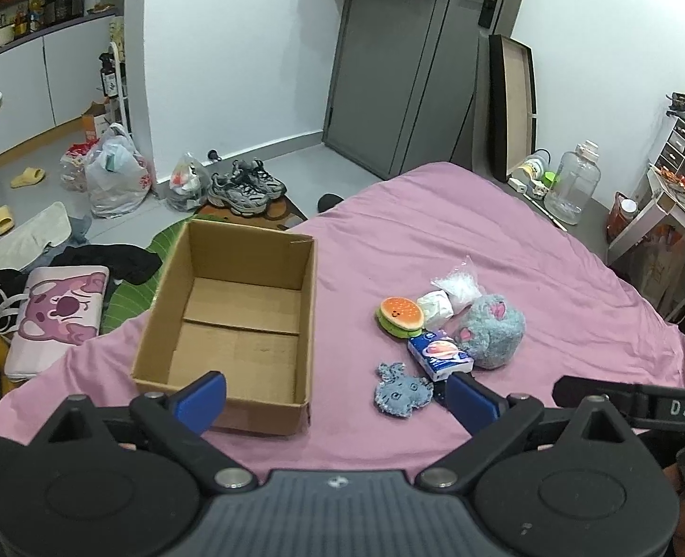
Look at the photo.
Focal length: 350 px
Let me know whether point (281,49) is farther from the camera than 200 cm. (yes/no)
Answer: No
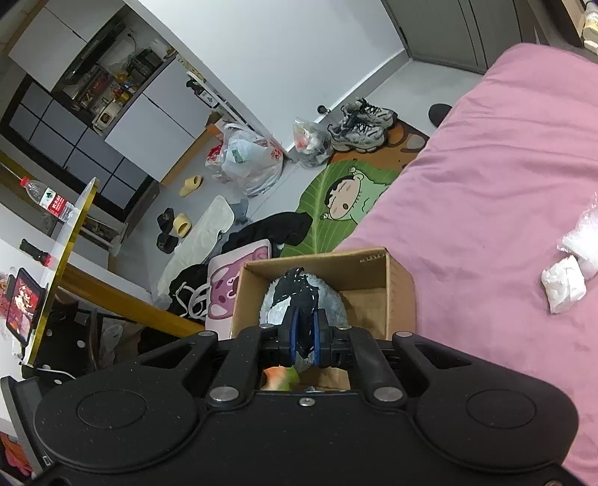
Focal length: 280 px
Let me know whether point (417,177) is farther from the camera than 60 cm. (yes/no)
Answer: No
